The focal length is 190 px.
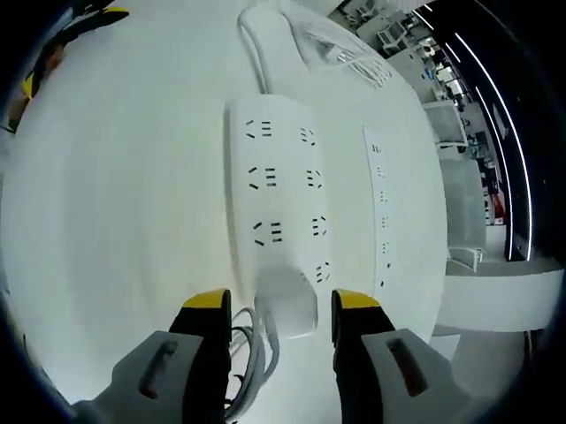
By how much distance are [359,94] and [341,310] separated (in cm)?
37.4

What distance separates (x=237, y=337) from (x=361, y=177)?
0.867ft

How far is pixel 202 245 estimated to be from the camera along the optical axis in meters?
0.151

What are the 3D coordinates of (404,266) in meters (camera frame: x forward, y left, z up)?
(0.326, -0.262, -0.117)

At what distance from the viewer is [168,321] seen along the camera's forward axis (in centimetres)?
12.5

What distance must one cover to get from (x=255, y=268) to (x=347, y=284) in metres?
0.149

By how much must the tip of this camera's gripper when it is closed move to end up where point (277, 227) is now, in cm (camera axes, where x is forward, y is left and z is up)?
(2.6, 1.5, 4.3)

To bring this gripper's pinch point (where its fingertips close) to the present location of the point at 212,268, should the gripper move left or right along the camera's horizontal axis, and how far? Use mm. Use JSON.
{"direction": "left", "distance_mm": 72}

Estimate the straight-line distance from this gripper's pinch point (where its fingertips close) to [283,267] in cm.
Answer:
2.8

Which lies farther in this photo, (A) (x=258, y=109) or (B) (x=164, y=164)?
(A) (x=258, y=109)

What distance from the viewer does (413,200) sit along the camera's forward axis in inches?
14.38

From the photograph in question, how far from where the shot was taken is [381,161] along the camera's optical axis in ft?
0.979

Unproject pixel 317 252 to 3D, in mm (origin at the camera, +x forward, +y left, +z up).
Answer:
(172, -34, -38)

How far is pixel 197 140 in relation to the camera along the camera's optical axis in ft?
0.501

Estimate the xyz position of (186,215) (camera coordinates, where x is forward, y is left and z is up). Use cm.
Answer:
(14.5, 8.2, -0.3)

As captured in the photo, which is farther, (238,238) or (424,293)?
(424,293)

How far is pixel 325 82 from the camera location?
9.69 inches

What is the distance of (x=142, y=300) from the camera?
0.117 metres

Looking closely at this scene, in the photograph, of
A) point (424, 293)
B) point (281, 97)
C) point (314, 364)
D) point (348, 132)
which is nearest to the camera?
point (281, 97)

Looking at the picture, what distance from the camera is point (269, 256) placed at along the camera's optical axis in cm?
14.9

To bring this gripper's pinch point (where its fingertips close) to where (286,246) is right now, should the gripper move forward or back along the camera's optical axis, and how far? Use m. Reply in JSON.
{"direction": "forward", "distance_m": 0.027}

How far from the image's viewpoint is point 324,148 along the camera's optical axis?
0.225 m

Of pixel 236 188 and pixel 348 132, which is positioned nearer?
pixel 236 188

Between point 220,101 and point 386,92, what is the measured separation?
1.518 ft

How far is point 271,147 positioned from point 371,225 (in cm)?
20.0

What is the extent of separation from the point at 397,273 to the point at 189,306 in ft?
1.208

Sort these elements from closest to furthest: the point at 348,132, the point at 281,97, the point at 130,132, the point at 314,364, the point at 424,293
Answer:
the point at 130,132, the point at 281,97, the point at 314,364, the point at 348,132, the point at 424,293
